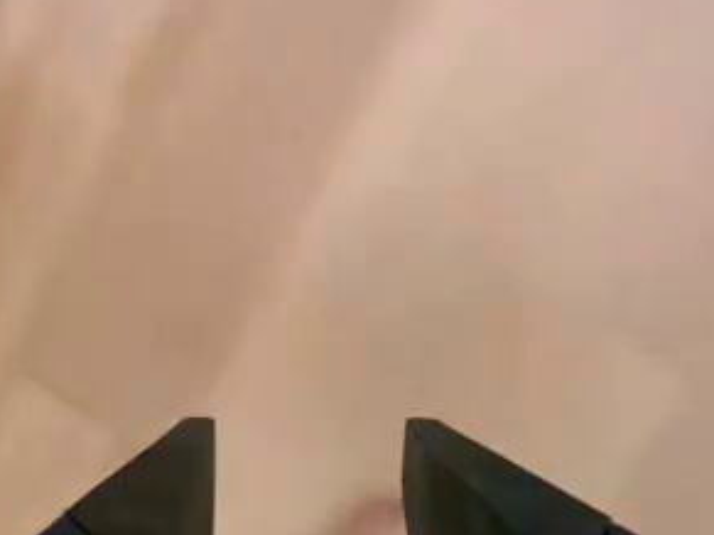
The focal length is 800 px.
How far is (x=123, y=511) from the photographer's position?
2.85 inches

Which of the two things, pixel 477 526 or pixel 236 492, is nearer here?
pixel 477 526

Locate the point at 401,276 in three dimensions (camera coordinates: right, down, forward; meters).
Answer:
(0.009, 0.002, 0.189)

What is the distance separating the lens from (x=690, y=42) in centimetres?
18.8

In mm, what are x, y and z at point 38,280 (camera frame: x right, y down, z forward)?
(-80, 3, 189)

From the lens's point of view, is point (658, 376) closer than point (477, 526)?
No

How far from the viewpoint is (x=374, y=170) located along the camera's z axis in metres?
0.189

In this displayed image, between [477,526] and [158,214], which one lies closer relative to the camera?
[477,526]

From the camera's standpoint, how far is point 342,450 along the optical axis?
0.189 m

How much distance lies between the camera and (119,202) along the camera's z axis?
189 mm

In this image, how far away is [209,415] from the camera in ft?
0.620

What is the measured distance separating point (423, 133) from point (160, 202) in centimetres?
6.3

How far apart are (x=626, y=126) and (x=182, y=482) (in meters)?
0.141

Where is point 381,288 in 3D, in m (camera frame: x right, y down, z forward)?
(0.005, 0.005, 0.189)

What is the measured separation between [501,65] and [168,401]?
109 millimetres

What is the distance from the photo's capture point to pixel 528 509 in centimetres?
8.2

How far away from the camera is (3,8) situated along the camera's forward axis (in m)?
0.188

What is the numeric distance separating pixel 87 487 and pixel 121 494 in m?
0.125

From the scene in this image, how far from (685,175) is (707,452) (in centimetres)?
6.1

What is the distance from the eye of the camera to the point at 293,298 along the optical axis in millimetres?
189
